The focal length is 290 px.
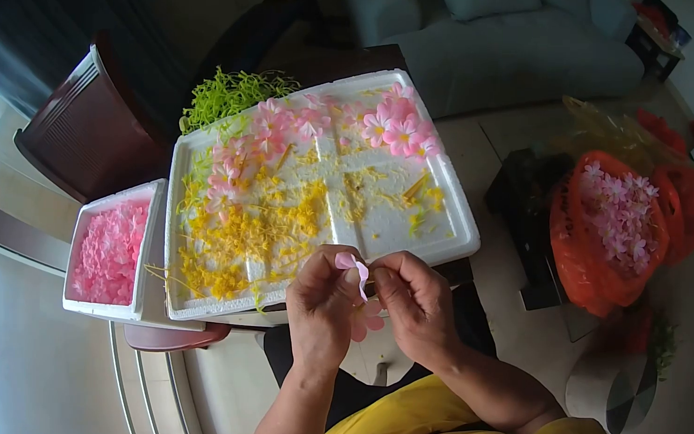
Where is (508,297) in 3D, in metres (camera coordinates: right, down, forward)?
(0.625, 0.305, 0.960)

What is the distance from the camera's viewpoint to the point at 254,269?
331mm

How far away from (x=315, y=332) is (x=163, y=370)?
117.1cm

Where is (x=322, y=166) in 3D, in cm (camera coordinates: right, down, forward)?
(-3.2, -6.5, 37.0)

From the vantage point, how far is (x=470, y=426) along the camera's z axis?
0.891 ft

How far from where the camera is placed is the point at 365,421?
36.7 centimetres

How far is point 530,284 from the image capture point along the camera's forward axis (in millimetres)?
889

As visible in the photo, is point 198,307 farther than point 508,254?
No

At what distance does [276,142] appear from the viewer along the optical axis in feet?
1.307

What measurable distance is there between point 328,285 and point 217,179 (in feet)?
0.802

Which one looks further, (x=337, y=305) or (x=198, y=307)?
(x=198, y=307)

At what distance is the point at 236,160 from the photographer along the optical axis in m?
0.395

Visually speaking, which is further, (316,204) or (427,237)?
(316,204)

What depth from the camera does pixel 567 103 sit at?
71.2 cm

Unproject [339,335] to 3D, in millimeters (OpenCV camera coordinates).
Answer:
(-6, 92, 212)

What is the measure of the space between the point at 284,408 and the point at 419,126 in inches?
14.42

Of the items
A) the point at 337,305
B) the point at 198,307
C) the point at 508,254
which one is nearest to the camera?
the point at 337,305

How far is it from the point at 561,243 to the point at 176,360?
4.624ft

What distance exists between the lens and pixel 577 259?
436 mm

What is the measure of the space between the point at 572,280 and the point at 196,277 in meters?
0.701

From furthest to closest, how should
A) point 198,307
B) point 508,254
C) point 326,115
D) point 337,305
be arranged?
point 508,254
point 326,115
point 198,307
point 337,305

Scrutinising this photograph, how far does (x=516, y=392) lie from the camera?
0.753ft

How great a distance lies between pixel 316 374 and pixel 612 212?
2.004ft
